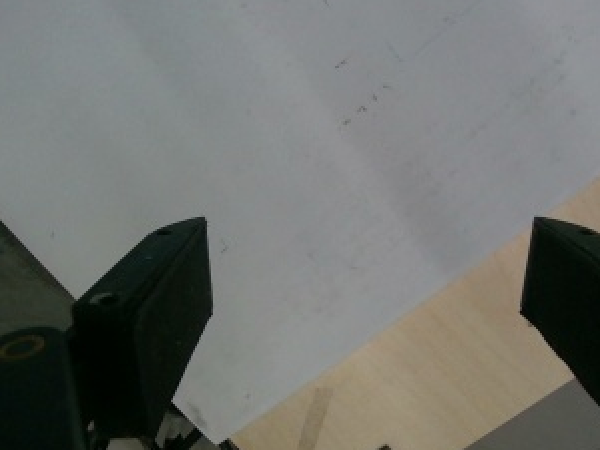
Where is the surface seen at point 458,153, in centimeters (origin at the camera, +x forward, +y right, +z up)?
(24.8, 9.2, 4.1)

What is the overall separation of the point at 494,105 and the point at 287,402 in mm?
243

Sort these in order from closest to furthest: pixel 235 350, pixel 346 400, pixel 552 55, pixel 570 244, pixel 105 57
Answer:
pixel 570 244, pixel 552 55, pixel 105 57, pixel 235 350, pixel 346 400

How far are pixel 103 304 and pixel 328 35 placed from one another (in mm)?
214

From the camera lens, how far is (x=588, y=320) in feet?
0.246

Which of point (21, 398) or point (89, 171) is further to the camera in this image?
point (89, 171)

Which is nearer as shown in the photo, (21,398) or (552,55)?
(21,398)

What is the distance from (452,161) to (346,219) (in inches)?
2.80

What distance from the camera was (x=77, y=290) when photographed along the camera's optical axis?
11.43 inches

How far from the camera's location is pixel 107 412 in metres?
0.072

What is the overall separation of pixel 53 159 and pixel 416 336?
0.260 meters

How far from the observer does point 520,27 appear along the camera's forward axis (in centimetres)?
23.0

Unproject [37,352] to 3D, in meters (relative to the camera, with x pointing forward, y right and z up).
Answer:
(0.065, -0.038, -0.018)

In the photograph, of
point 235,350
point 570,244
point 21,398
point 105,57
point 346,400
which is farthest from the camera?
point 346,400

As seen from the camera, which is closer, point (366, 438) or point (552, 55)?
point (552, 55)

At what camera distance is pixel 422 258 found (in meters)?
0.264

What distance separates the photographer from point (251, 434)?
0.328m

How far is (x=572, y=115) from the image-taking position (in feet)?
0.778

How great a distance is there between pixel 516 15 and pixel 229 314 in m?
0.243

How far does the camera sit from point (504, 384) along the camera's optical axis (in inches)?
11.94

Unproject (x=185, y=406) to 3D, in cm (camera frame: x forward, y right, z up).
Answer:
(30.2, -7.7, -12.3)

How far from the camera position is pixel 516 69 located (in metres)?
0.235

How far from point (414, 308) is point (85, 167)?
220 millimetres
